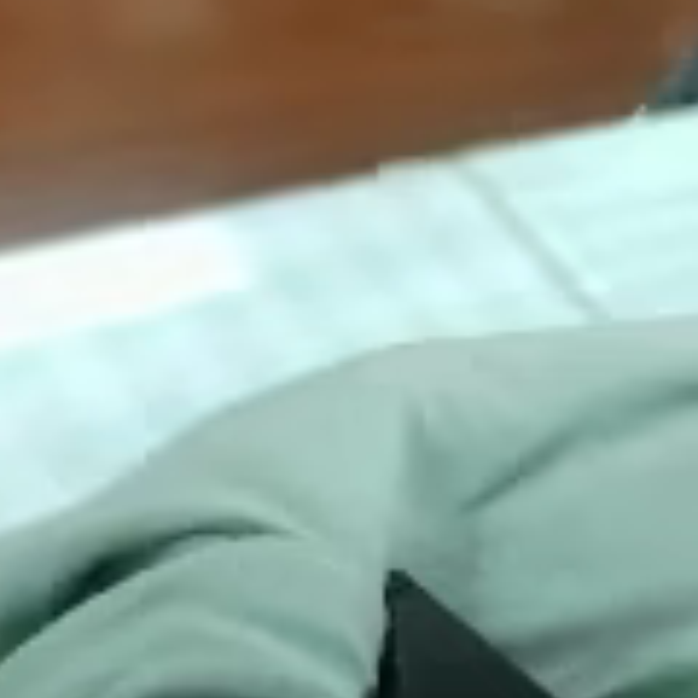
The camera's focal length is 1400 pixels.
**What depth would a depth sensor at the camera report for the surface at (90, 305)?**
92.2 cm

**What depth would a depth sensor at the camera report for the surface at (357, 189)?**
112.5 cm

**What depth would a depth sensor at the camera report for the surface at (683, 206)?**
131.1 cm

